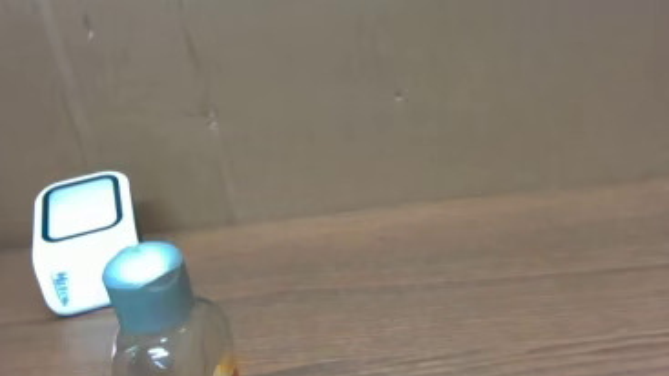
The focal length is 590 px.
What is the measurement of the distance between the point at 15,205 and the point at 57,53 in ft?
0.64

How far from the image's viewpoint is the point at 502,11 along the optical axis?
0.56 metres

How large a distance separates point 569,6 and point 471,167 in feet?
0.58

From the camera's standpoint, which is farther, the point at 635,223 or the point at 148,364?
the point at 635,223

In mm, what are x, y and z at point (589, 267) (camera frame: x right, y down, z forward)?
(204, 64, 470)

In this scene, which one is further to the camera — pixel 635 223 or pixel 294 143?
pixel 294 143

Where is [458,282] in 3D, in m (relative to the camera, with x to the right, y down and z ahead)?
(0.101, 0.077, 0.478)

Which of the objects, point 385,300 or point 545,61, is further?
point 545,61

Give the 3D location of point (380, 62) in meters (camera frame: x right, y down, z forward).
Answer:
(0.045, -0.121, 0.587)

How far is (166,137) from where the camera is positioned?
63.4 cm

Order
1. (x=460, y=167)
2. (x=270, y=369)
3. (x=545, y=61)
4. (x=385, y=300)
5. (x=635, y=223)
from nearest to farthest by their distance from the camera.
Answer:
(x=270, y=369) < (x=385, y=300) < (x=635, y=223) < (x=545, y=61) < (x=460, y=167)

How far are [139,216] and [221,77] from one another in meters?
0.19

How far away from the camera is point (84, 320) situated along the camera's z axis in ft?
1.68

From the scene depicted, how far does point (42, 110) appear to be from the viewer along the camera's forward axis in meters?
0.63

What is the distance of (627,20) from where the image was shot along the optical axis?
0.56m

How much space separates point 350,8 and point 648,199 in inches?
13.25

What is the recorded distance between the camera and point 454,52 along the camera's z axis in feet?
1.90

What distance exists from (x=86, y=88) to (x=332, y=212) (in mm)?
289

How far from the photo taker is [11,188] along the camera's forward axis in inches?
26.45

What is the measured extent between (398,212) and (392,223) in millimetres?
25

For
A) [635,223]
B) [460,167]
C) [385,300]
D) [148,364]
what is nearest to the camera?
[148,364]

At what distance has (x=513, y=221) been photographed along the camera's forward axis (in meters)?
0.56

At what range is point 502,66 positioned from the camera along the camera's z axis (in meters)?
0.58
